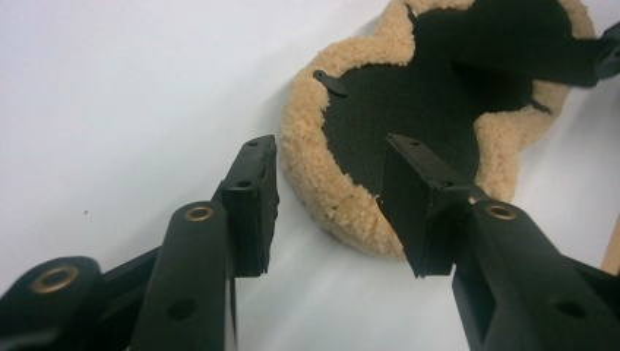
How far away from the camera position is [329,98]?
171mm

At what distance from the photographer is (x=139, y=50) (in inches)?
7.36

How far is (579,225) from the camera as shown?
205mm

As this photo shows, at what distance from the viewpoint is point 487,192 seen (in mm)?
167

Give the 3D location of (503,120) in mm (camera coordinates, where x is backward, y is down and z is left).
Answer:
(-187, -33, -115)

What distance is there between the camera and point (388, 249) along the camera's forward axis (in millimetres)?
148

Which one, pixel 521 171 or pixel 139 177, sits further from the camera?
pixel 521 171

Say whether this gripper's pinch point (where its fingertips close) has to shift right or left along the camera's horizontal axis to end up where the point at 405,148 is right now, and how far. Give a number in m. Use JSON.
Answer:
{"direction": "right", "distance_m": 0.025}

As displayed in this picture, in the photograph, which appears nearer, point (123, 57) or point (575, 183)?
point (123, 57)

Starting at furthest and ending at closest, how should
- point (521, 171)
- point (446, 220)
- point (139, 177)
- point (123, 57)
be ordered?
1. point (521, 171)
2. point (123, 57)
3. point (139, 177)
4. point (446, 220)

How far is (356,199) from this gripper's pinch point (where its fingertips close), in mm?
45

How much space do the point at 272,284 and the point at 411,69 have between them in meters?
0.147

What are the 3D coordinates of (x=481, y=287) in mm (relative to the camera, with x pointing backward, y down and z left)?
(-67, 24, -37)

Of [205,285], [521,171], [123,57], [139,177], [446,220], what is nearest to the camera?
[205,285]

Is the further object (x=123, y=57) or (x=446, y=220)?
(x=123, y=57)

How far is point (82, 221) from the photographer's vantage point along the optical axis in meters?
0.141

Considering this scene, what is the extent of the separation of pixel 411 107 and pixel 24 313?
0.582ft

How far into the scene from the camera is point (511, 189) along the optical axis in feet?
0.562

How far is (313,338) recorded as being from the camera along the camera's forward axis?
14.3 centimetres

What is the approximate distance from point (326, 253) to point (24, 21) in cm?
21.2

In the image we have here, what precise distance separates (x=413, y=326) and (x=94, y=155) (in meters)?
0.177

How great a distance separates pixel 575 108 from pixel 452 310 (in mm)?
210

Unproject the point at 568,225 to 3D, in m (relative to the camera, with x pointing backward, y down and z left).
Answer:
(-0.203, 0.032, -0.166)

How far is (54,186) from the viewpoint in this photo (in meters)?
0.145

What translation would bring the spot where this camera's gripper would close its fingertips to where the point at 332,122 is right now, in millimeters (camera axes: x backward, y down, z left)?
(-58, -23, -7)

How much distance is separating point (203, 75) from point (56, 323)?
6.51 inches

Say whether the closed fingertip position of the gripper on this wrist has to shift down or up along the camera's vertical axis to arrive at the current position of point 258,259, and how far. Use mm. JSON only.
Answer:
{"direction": "down", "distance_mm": 27}
